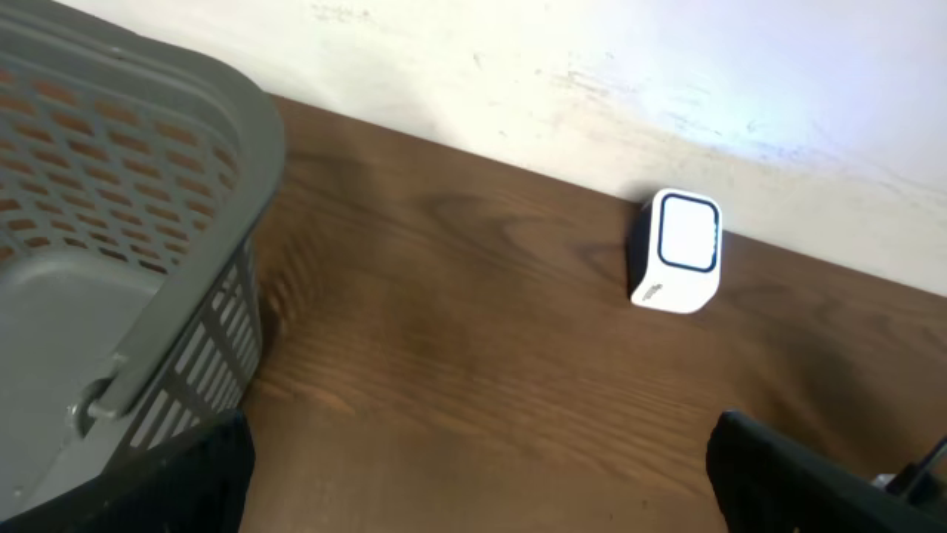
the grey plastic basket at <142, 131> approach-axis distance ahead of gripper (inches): 9.5
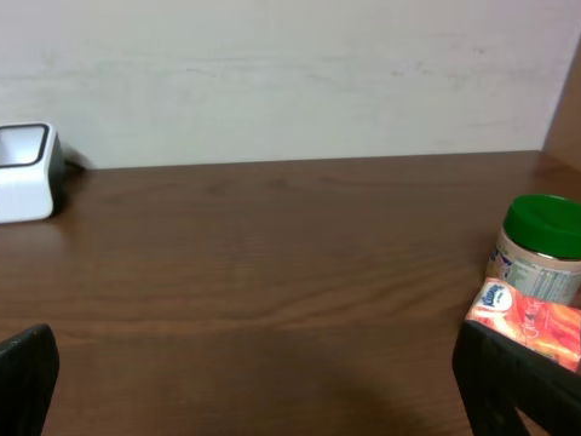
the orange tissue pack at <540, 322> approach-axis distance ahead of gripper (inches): 6.5
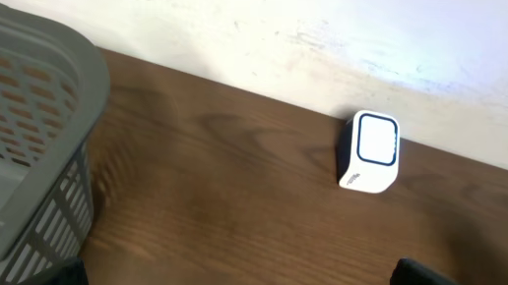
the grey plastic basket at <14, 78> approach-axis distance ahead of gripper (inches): 9.7
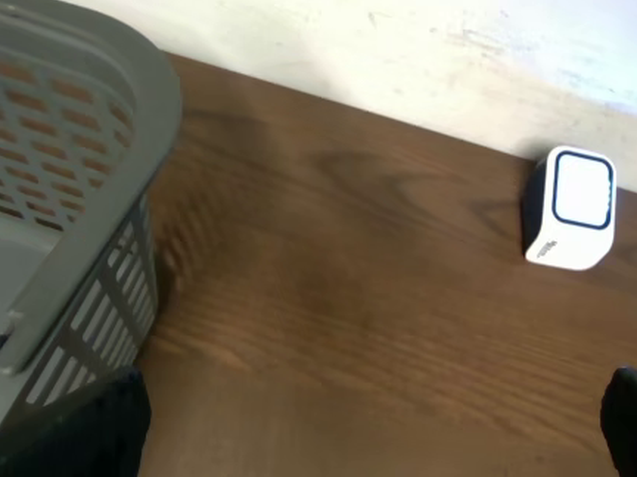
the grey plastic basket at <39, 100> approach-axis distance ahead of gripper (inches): 10.2
